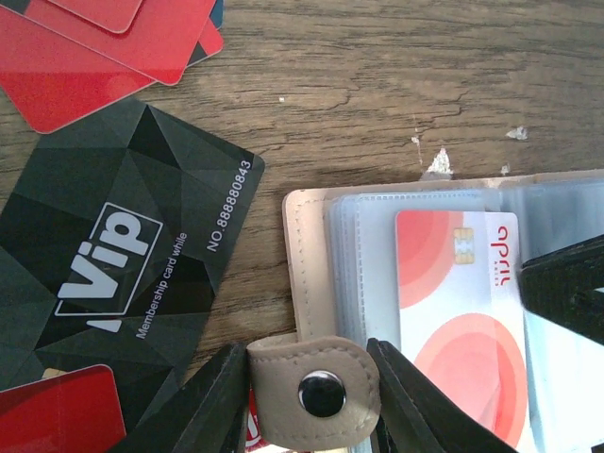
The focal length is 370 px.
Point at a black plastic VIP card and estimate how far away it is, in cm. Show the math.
Pixel: (126, 208)
Endpoints: (64, 370), (162, 112)
Apparent size = √((162 − 64)² + (370 − 112)²) = 276 px
True size ≈ 6.9 cm
Depth = focal length × true size / apparent size = 370 × 6.9 / 276 = 9.2 cm
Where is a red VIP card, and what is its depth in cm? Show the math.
Pixel: (58, 82)
Endpoints: (36, 130), (77, 45)
Apparent size = √((77 − 36)² + (130 − 45)²) = 94 px
True size ≈ 2.4 cm
Depth = focal length × true size / apparent size = 370 × 2.4 / 94 = 9.4 cm
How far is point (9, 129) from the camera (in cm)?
8.7
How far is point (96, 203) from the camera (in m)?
0.092
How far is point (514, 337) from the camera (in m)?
0.123
